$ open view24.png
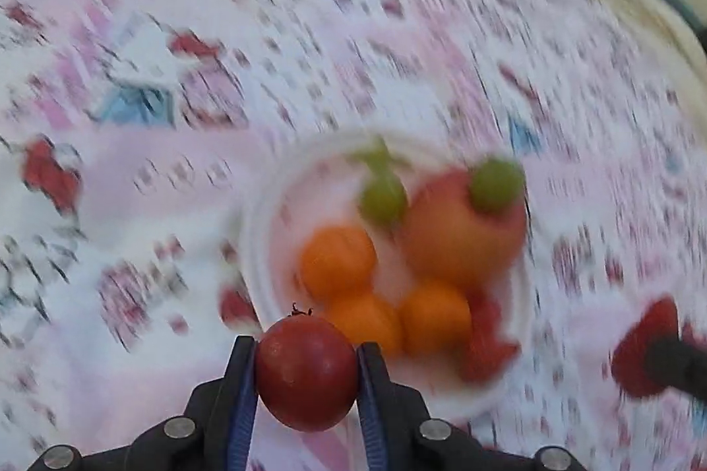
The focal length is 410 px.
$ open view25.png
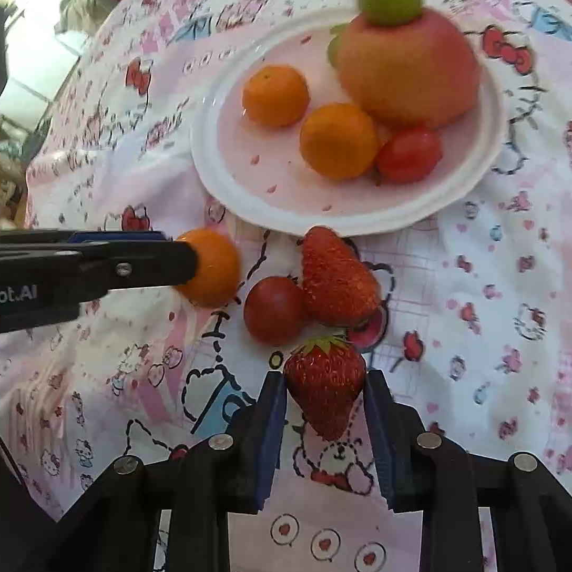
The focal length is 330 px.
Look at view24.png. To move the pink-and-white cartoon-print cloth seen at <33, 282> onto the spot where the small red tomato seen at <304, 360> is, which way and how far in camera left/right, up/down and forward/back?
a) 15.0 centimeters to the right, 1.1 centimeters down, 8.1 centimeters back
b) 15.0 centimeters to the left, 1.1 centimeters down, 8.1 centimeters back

a

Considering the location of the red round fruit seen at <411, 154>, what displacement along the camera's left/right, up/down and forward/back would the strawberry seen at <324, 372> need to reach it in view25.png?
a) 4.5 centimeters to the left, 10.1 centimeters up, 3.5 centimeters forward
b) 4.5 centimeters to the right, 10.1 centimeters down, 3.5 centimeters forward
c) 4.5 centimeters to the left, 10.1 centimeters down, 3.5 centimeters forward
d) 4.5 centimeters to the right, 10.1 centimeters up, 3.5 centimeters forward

d

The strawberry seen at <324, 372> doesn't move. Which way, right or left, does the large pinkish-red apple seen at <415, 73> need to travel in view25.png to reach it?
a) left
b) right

a

